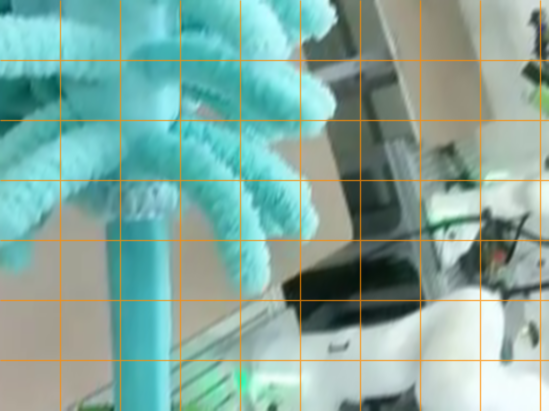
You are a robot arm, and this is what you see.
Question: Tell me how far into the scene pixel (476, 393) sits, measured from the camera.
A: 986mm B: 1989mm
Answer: A: 986mm

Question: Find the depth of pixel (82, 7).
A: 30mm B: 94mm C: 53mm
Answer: B: 94mm

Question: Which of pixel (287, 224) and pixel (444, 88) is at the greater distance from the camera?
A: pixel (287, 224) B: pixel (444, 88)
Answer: B: pixel (444, 88)

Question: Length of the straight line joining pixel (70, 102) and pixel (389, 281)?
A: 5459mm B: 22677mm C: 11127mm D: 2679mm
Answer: D: 2679mm

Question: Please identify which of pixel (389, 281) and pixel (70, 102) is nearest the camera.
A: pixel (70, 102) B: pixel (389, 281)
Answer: A: pixel (70, 102)

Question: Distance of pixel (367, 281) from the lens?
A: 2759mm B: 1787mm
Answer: A: 2759mm

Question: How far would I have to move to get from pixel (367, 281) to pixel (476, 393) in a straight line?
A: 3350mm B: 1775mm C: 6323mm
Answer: B: 1775mm

